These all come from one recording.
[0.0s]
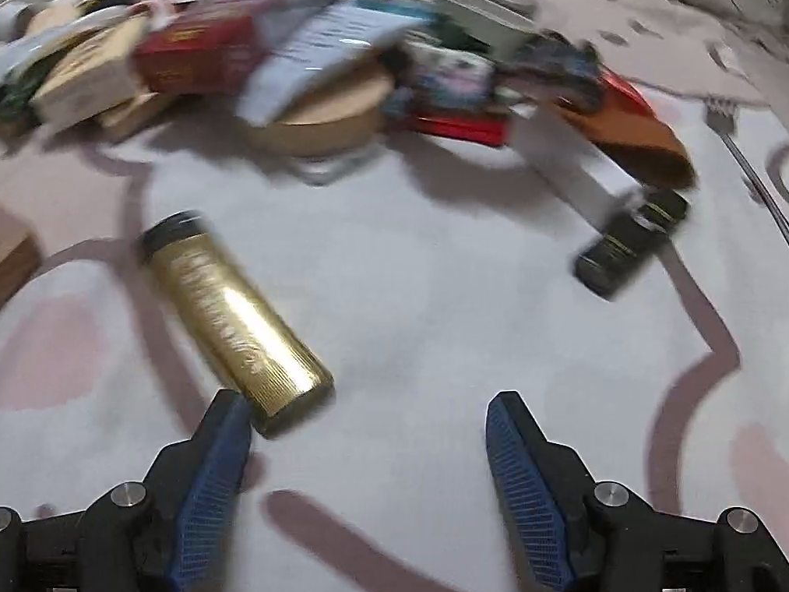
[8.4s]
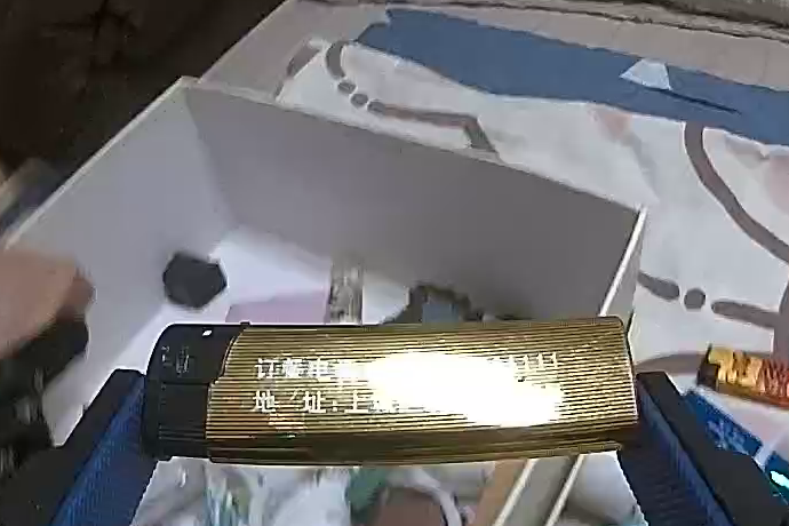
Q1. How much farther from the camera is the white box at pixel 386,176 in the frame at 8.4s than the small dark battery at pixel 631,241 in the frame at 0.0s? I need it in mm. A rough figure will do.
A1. 177 mm

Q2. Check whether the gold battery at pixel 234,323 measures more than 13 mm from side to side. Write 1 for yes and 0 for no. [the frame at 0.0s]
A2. 1

